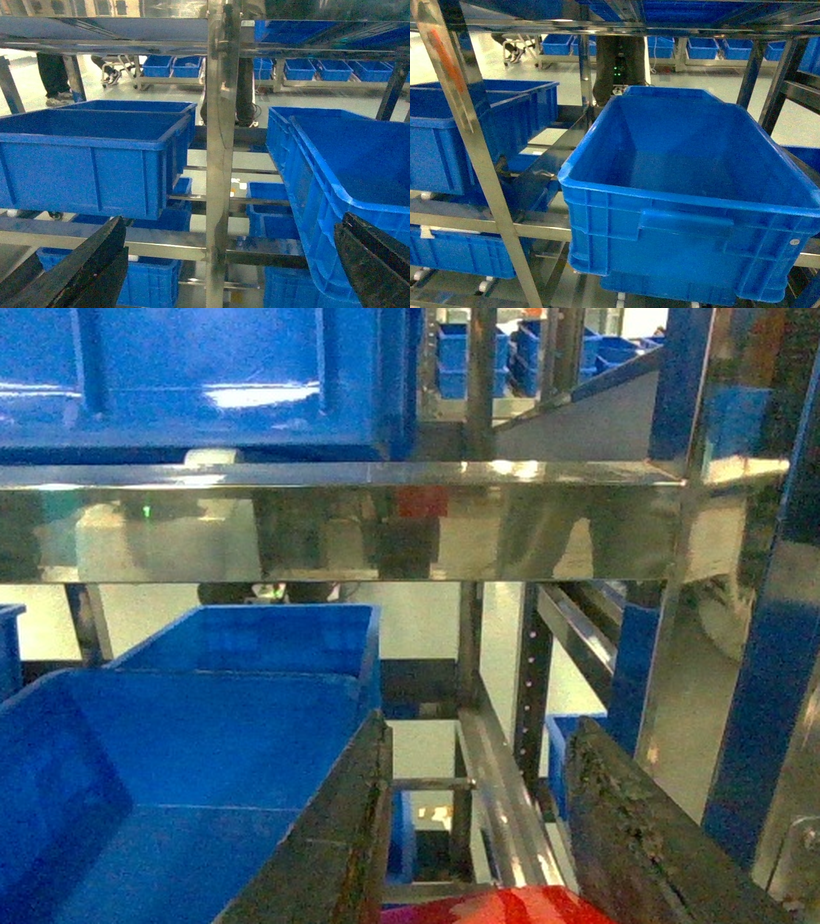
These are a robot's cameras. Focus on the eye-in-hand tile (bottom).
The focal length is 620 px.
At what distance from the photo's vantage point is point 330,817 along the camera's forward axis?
7.6cm

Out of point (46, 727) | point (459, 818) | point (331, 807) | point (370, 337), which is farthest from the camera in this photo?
point (459, 818)

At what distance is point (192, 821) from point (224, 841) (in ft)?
0.164

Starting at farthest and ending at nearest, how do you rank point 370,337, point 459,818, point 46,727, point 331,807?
point 459,818 → point 46,727 → point 370,337 → point 331,807

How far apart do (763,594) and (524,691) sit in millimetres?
778

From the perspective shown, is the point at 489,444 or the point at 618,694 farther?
the point at 489,444

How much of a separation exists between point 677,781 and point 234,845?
48.9 cm

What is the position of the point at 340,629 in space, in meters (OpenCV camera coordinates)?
(-0.117, 0.022, 1.047)

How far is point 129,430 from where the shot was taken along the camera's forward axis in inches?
10.64

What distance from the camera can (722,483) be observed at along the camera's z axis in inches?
8.83

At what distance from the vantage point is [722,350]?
0.678ft

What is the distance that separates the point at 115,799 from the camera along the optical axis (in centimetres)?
68.4

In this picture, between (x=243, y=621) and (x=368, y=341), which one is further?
(x=243, y=621)

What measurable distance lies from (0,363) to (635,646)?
29.8 cm

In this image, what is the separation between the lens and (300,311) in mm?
257

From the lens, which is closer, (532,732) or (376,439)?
(376,439)

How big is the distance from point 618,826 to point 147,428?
10.32 inches

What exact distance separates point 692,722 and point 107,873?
55.9cm

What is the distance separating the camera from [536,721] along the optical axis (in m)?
1.014

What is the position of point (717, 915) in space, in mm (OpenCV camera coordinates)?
(31, 30, 64)

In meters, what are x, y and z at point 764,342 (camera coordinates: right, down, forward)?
(0.117, -0.090, 0.205)

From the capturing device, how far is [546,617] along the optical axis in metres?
0.860

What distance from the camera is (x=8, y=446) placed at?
272mm
